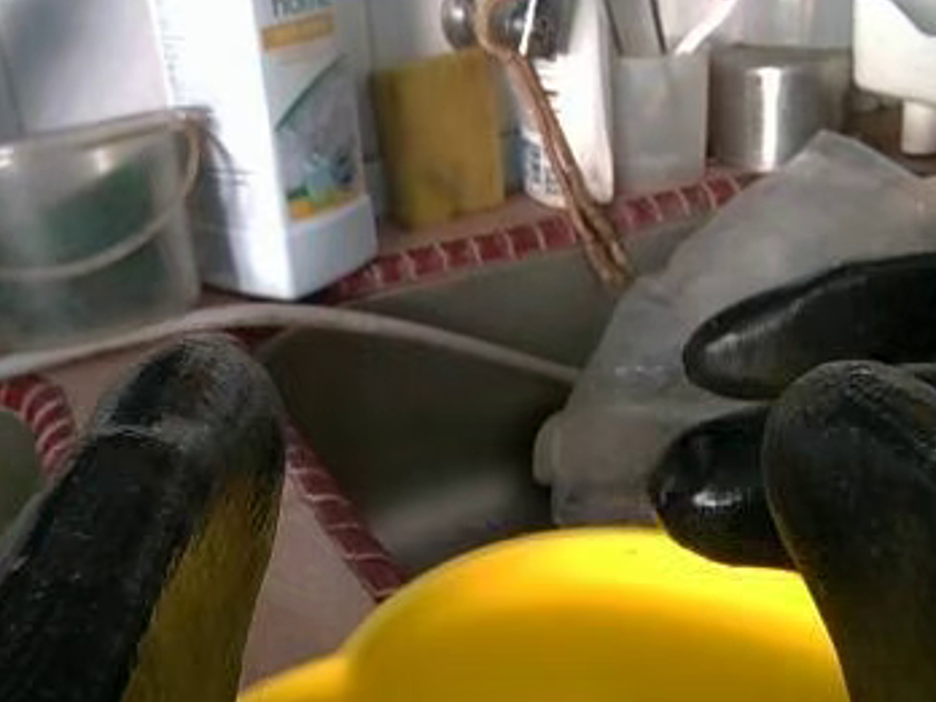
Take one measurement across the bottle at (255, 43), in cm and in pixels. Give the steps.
Actual size: about 8.3 cm
Opposite edges: (161, 54), (338, 35)
Apparent size = sqrt((338 - 161)^2 + (54 - 35)^2) = 178 px
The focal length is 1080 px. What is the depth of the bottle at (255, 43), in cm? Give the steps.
Distance from the camera = focal length * actual size / apparent size = 1080 * 8.3 / 178 = 50.4 cm
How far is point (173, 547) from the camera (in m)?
0.069
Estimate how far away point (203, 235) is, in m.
0.523
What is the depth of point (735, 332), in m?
0.216
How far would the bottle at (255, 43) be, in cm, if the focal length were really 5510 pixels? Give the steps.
Distance from the camera = focal length * actual size / apparent size = 5510 * 8.3 / 178 = 256.9 cm
